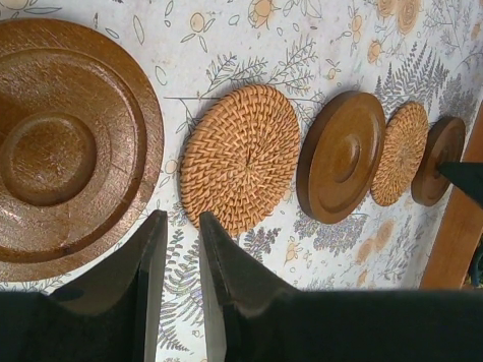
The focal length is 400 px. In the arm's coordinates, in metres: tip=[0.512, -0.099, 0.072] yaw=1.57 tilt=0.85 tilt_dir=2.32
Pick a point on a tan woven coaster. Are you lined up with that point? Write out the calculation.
Tan woven coaster: at (406, 136)
Spot straight below the gripper: (115, 181)
Gap right in the image ≈ 0.320 m
Gap up in the image ≈ -0.032 m, ignoring height (the point only appears above the landing spot because of the viewpoint)
Image right, in the arm's axes = (cos(yaw), sin(yaw)) = (cos(1.57), sin(1.57)) = (0.001, 1.000)
Image up, in the arm's axes = (-sin(yaw), cos(yaw)) = (-1.000, 0.001)
Move = gap right × image right + gap up × image up = 0.320 × (0.001, 1.000) + (-0.032) × (-1.000, 0.001) = (0.032, 0.320) m
Goal = tip + move = (0.512, -0.099) + (0.032, 0.320) = (0.544, 0.221) m
Distance to move = √(0.032² + 0.320²) = 0.322 m
Lined up (within 0.02 m)? 0.322 ≥ 0.02, so no
